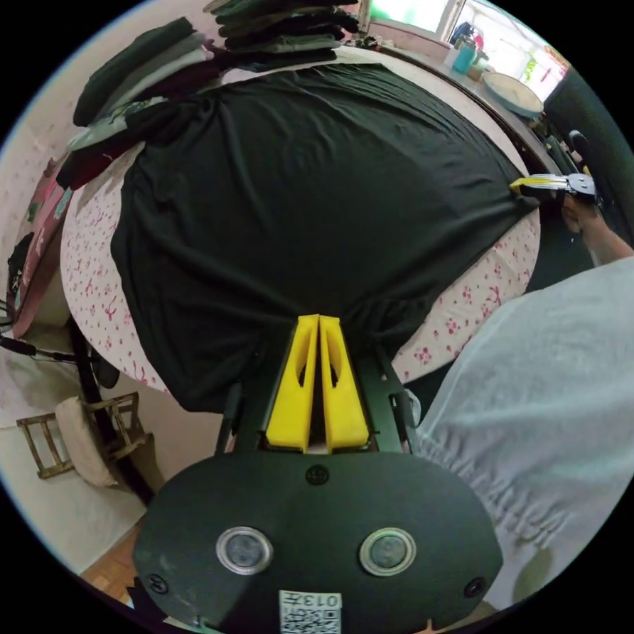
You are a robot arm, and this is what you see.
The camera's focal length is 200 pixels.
- Can you tell how far point [350, 214] is from the camera (mm)? Don't use digits.
- one hundred ninety millimetres
- Depth of point [464, 338] from the viewer (mm)? Don't use digits.
- one hundred seventy-five millimetres
- For this image, determine the depth of point [167, 310]. Answer in mm. Don't use digits.
- one hundred seventy-three millimetres
- Quick one: depth of point [140, 291] (mm)? Don't use digits.
- one hundred seventy-six millimetres
- Give me the depth of point [364, 270]. Answer in mm. Don't use digits.
- one hundred eighty-two millimetres
- Work out how far point [487, 237] is from the camera's viewpoint. Answer in mm. Don't use digits.
- one hundred ninety-one millimetres
- Can you estimate how far point [364, 270] is from point [167, 310] (mm)? Don't use digits.
- two hundred three millimetres
